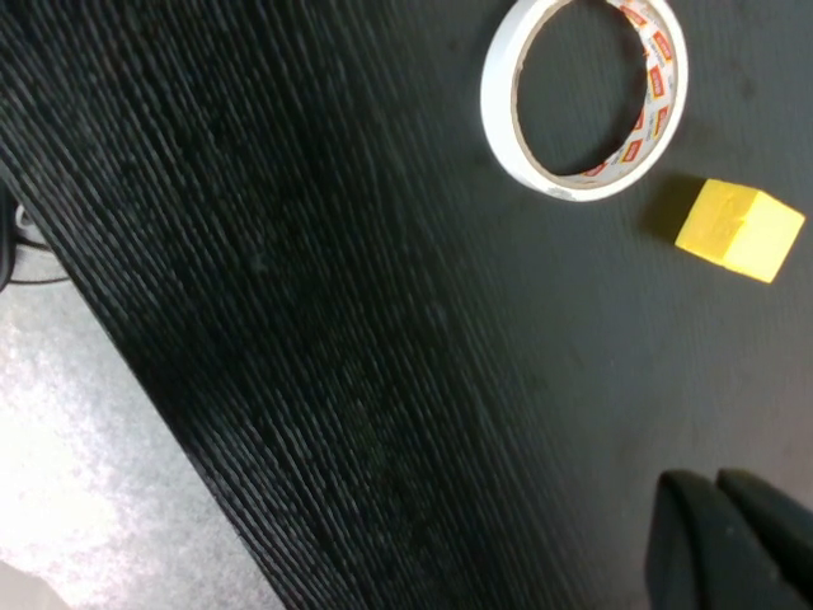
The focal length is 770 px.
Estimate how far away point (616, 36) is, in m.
0.372
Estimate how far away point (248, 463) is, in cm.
35.8
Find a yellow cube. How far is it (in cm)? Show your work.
Location: (738, 228)
Opposite edges: (692, 205), (787, 252)
Apparent span = sqrt((787 - 692)^2 + (252 - 205)^2) = 106 px
Physical span: about 5.3 cm
Distance from the camera = focal length * physical span / apparent span = 770 * 5.3 / 106 = 38.5 cm
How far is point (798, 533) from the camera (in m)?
0.093
